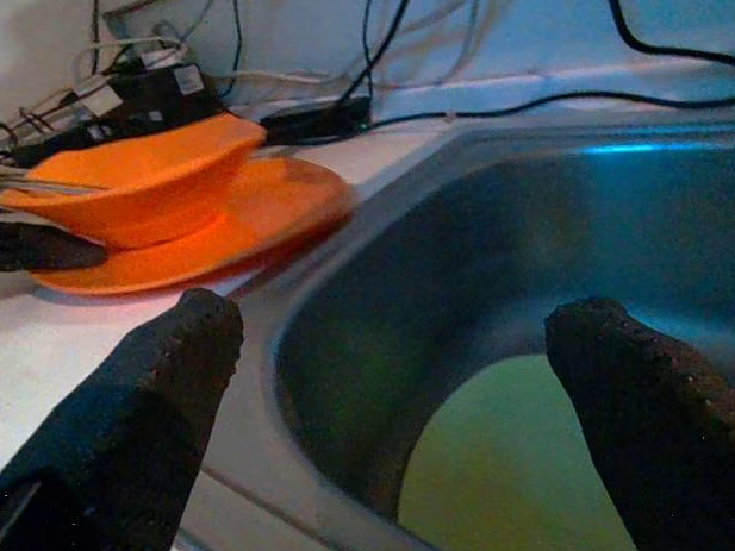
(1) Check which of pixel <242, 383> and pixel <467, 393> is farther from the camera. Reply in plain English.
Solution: Of the two, pixel <242, 383> and pixel <467, 393>, the farther is pixel <467, 393>.
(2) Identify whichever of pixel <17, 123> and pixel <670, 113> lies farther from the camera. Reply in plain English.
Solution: For pixel <17, 123> versus pixel <670, 113>, the deeper object is pixel <17, 123>.
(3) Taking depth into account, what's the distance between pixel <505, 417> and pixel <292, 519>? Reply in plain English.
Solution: The distance separating pixel <505, 417> and pixel <292, 519> is roughly 0.240 m.
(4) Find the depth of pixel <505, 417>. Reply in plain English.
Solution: Pixel <505, 417> sits 0.342 m from the camera.
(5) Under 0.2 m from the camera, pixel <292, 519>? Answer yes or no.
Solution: yes
